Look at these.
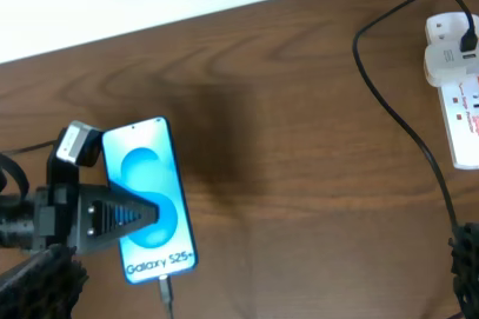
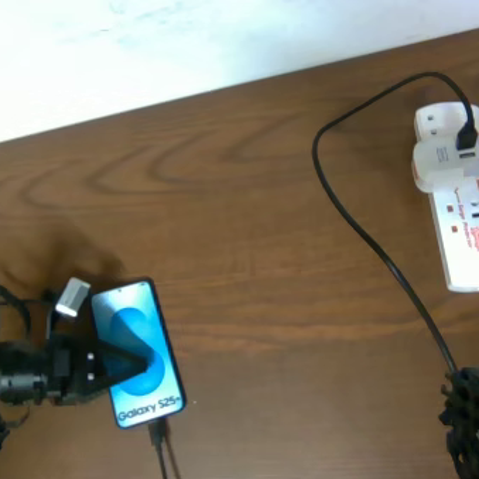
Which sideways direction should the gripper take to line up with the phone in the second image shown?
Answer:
left
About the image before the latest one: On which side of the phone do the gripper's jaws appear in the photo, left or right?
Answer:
right
